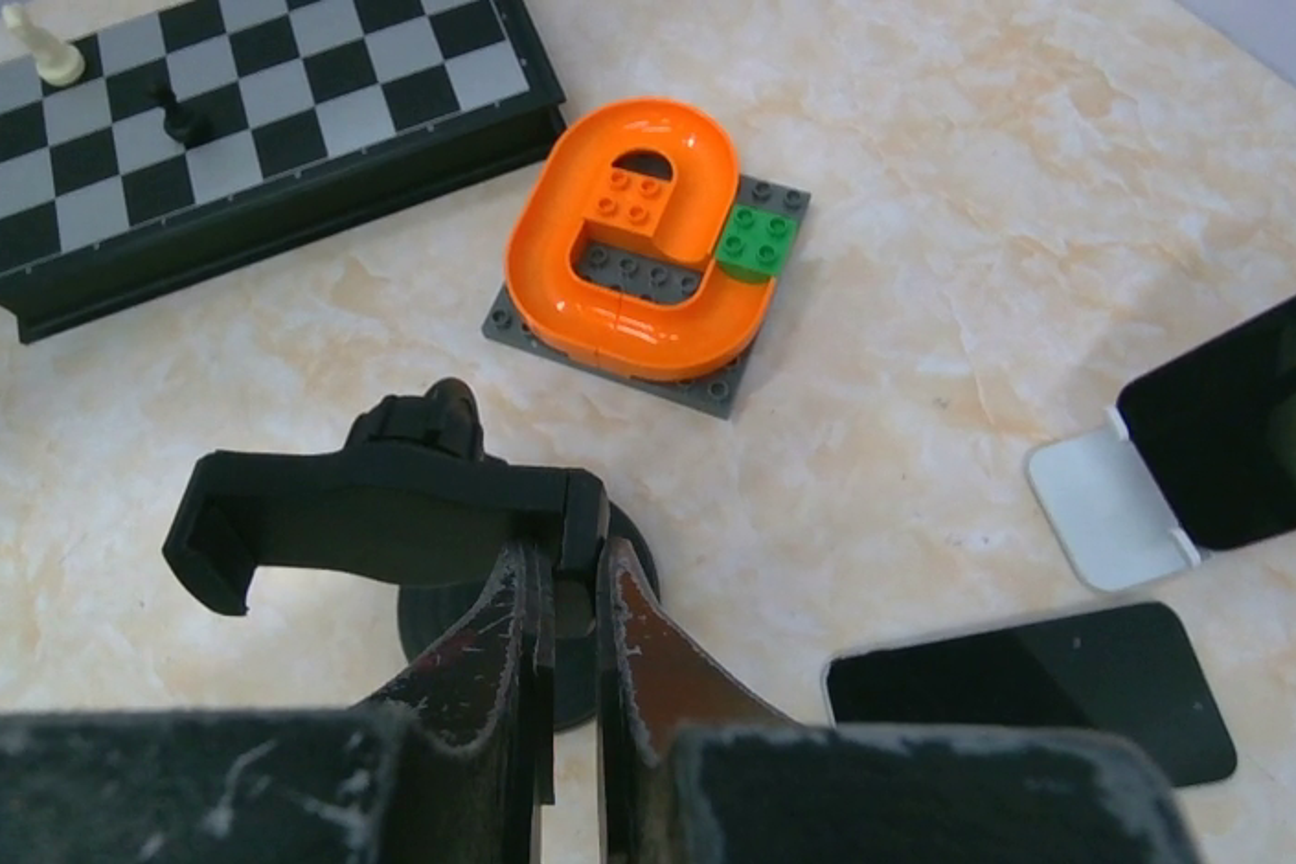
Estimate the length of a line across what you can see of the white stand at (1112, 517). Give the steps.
Physical size: about 6.6 cm
Edge pixels: (1065, 441), (1152, 580)
Size in the image = sqrt((1152 - 1065)^2 + (580 - 441)^2) = 164 px
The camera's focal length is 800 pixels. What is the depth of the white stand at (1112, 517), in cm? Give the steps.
Distance from the camera = focal length * physical size / size in the image = 800 * 6.6 / 164 = 32.2 cm
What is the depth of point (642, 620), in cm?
10.1
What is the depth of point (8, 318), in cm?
43.0
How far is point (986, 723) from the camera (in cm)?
31.6
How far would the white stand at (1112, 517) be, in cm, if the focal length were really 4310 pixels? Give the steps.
Distance from the camera = focal length * physical size / size in the image = 4310 * 6.6 / 164 = 173.5 cm
